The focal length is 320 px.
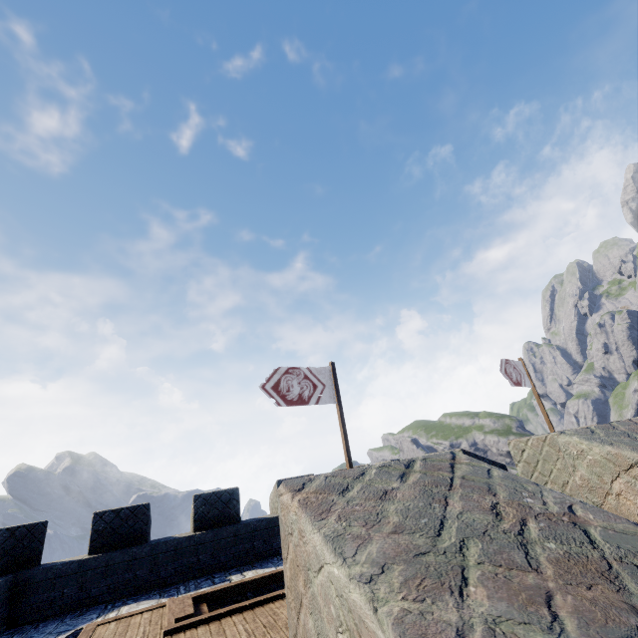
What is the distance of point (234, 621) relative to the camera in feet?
17.7

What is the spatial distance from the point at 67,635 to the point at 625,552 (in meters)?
9.24

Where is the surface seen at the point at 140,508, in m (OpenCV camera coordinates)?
(-5.00, 5.31, 8.92)

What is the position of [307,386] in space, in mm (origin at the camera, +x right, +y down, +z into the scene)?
(-417, 2449, 11609)

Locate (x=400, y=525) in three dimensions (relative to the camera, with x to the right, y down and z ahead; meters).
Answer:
(0.35, 0.88, 1.36)

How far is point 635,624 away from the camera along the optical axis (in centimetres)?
89

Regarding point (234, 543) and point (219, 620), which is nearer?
point (219, 620)

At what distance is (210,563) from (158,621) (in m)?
2.94

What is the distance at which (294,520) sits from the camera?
1.49 metres

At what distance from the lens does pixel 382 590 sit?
1.00 m

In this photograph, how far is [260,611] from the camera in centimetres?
562

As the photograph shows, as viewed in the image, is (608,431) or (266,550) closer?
(608,431)

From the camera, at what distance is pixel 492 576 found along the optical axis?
1066mm

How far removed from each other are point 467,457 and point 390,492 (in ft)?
2.71

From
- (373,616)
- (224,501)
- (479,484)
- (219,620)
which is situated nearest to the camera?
(373,616)

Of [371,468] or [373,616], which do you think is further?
[371,468]

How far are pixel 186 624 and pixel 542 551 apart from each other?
6.78 m

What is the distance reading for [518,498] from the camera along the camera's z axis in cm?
160

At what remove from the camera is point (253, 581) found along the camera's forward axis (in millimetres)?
7477

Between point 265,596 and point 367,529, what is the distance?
258 inches

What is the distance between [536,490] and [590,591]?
0.74 m

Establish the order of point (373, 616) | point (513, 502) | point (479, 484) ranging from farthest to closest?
point (479, 484) → point (513, 502) → point (373, 616)

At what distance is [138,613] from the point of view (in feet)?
21.5
